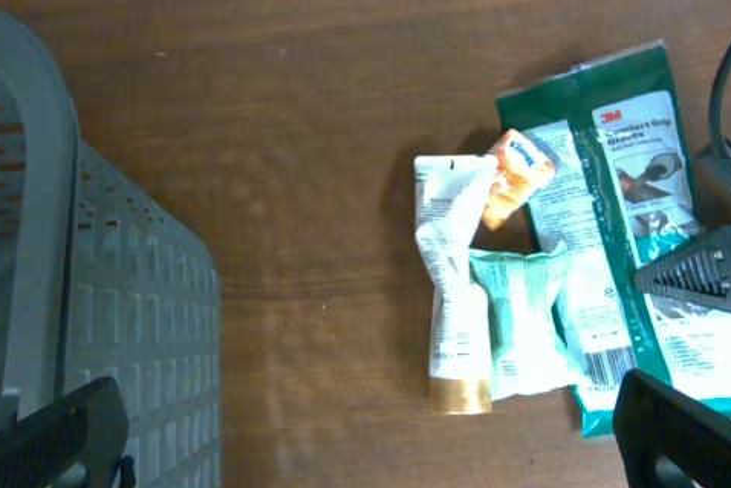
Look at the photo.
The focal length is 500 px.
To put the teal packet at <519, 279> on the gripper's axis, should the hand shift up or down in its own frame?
Down
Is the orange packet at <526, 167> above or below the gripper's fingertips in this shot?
Above
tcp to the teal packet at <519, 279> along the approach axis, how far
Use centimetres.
25.6 cm
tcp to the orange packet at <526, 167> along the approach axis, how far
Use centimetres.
32.9 cm
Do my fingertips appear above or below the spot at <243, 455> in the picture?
Above
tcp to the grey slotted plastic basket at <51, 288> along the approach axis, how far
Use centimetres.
6.8 cm
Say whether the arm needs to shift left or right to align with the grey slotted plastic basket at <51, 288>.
Left
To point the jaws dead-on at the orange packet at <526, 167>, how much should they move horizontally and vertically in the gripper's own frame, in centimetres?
Right: 13.0 cm, then down: 6.8 cm
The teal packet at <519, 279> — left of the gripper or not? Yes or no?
No
